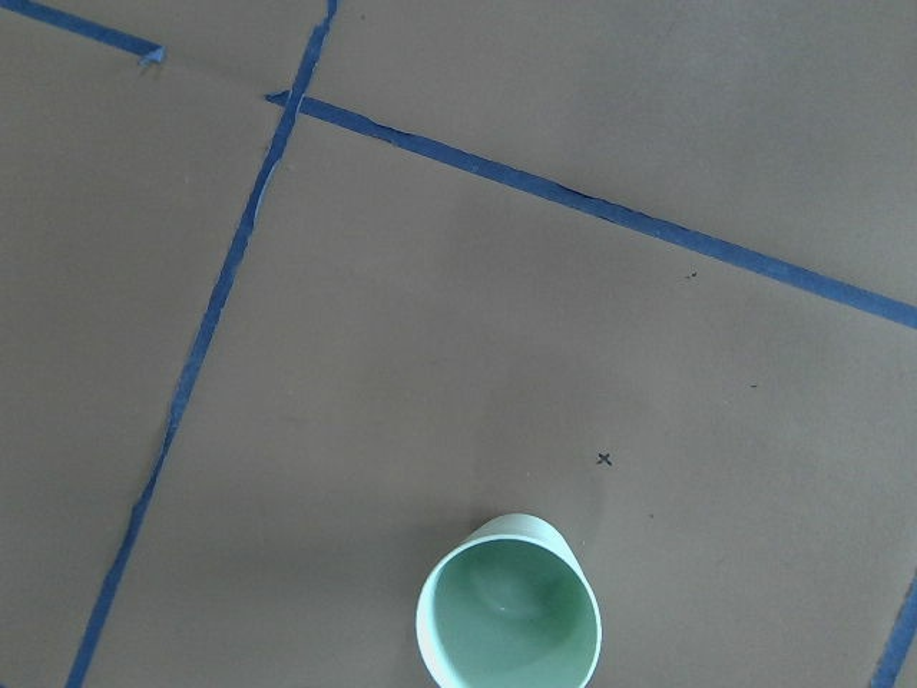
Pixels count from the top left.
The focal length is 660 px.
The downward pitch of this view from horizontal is 81 degrees.
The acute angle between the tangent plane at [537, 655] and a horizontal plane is 84 degrees.
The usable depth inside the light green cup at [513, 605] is 7.8 cm.
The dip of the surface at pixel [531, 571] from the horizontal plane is 1 degree.
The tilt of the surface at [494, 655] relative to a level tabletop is 84 degrees.
